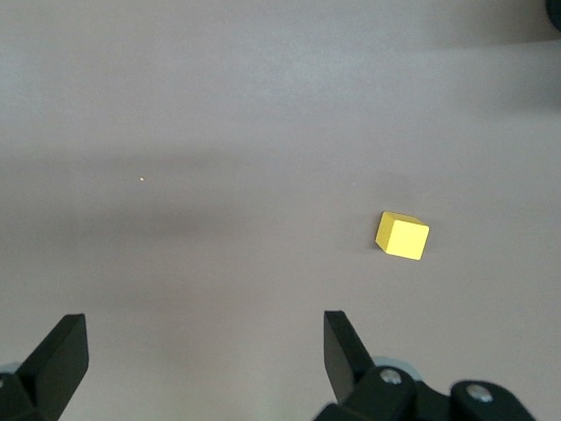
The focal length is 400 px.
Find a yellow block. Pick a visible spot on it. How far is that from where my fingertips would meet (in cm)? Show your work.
Where the fingertips would meet: at (205, 319), depth: about 16.4 cm
Yellow block: at (403, 234), depth: about 55.3 cm
Forward = object depth - fingertip depth = 55.3 - 16.4 = 38.9 cm
Right of the fingertips: about 24.7 cm
Down from the fingertips: about 2.5 cm
Total distance = sqrt(forward^2 + right^2 + down^2) = sqrt(38.9^2 + 24.7^2 + 2.5^2) = 46.1 cm
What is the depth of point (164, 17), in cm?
55.7
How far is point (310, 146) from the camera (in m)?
0.581
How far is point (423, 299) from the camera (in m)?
0.613
